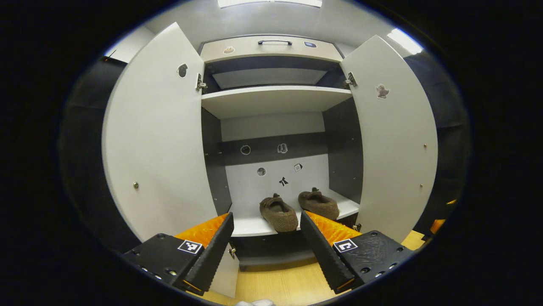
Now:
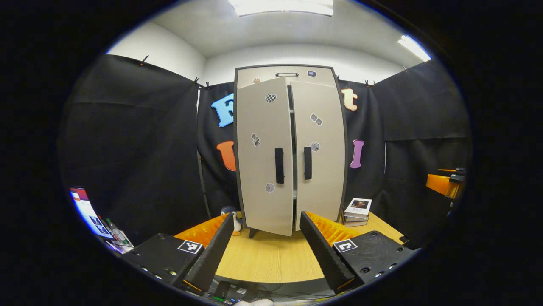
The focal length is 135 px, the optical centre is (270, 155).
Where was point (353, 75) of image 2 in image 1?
hidden
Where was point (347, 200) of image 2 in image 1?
hidden
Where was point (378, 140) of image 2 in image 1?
hidden
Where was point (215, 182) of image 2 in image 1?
hidden
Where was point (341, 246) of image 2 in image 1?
on the gripper
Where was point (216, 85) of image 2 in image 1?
hidden
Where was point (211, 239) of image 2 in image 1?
on the gripper
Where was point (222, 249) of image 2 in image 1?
on the gripper
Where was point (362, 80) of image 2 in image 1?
hidden
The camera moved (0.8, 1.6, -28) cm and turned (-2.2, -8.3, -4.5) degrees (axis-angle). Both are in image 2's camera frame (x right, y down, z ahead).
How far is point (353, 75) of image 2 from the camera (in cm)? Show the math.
In image 1: hidden, so can't triangulate
Depth ~ 118.4 cm
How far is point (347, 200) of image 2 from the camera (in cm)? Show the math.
In image 1: hidden, so can't triangulate
Depth ~ 103.0 cm
